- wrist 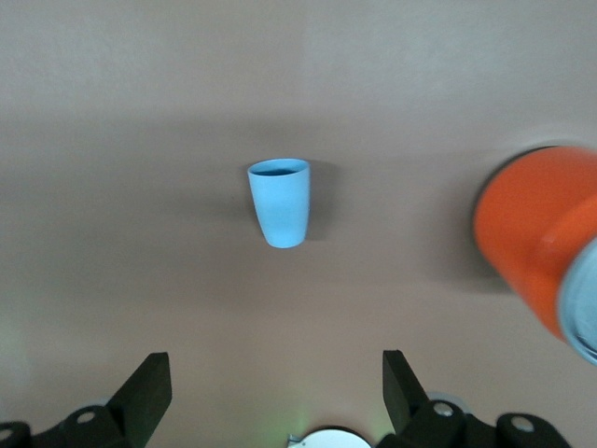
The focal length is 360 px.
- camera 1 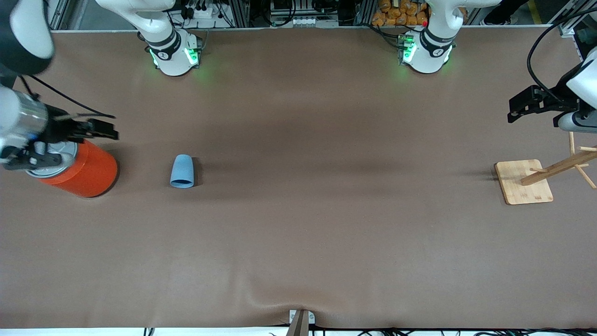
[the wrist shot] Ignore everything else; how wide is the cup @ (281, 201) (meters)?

Around 0.071 m

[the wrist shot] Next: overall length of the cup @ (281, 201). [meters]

Around 0.118 m

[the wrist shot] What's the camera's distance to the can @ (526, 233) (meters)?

Around 0.355 m

